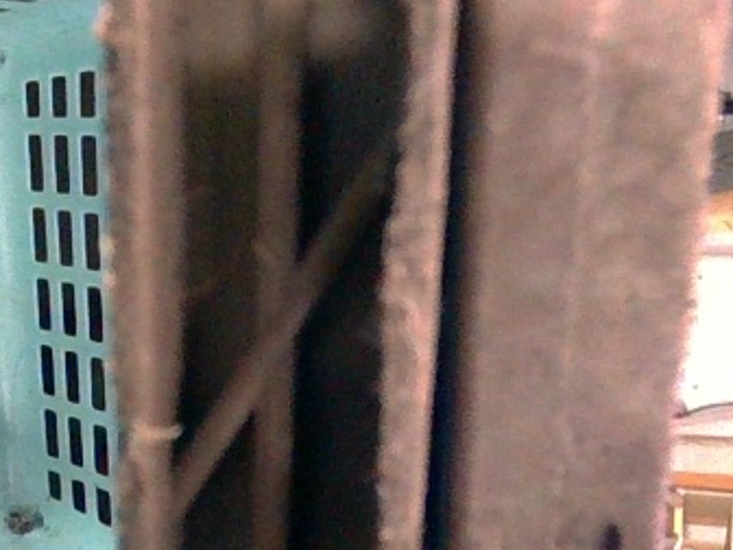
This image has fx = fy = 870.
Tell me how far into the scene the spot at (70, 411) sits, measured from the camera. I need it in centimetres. roughly 32.0 centimetres
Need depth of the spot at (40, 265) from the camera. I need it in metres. roughly 0.317 metres
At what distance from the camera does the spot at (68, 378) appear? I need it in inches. roughly 12.5 inches
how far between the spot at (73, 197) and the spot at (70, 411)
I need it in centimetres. roughly 8.2 centimetres
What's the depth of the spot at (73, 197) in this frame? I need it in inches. roughly 11.9 inches
